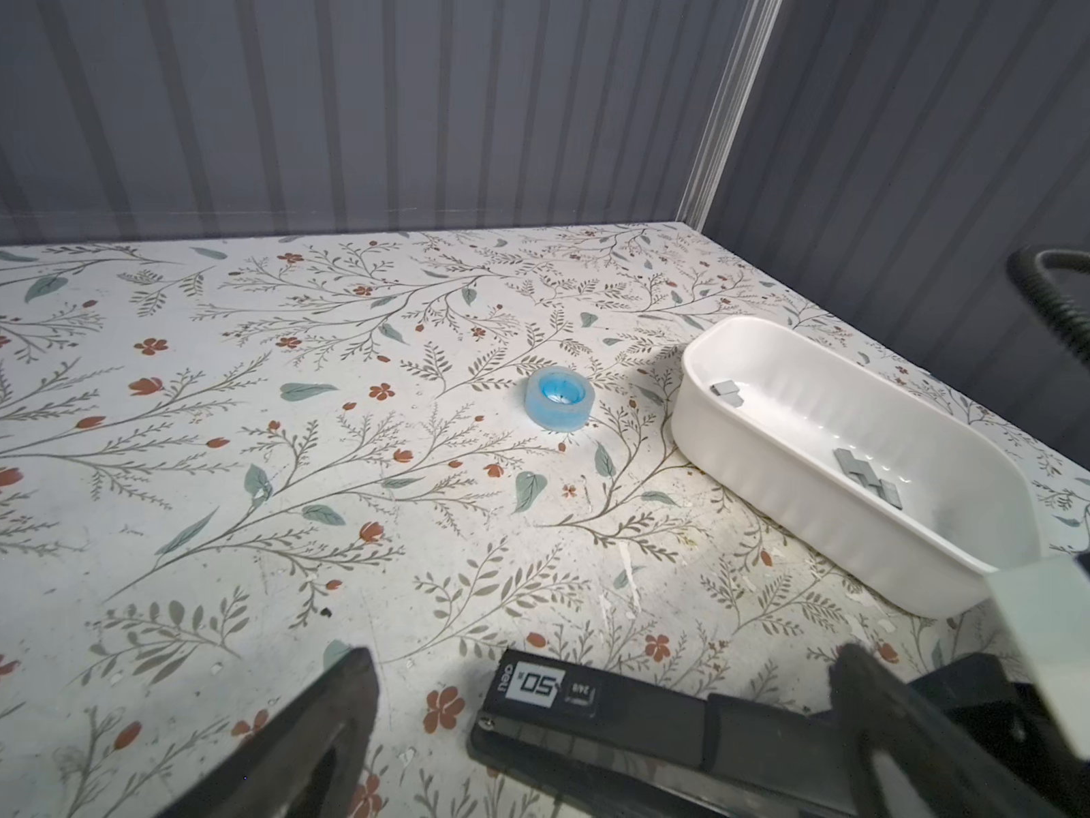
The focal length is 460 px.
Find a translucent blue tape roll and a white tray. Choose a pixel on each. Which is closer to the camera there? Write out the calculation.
Translucent blue tape roll: pixel (558, 390), depth ≈ 35.8 cm
White tray: pixel (922, 552), depth ≈ 26.3 cm
Depths: 26.3 < 35.8
Closer to the camera: white tray
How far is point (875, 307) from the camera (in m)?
0.685
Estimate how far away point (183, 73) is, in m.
0.370
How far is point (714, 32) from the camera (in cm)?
67.5
